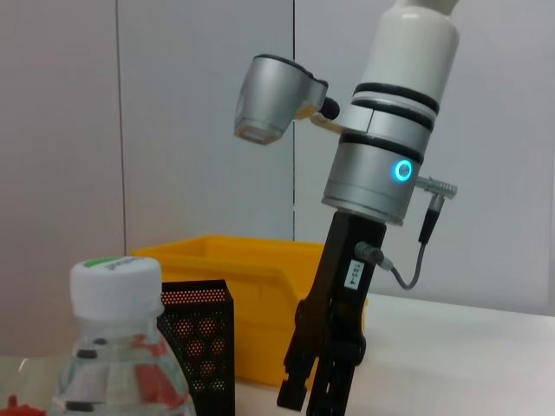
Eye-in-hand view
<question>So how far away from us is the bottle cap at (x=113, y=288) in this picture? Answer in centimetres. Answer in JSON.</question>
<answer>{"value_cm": 18.2}</answer>
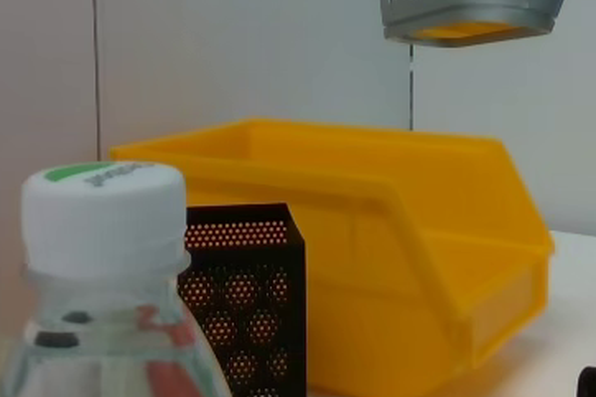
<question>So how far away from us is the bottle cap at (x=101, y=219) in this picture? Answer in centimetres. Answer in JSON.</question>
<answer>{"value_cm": 18.7}</answer>
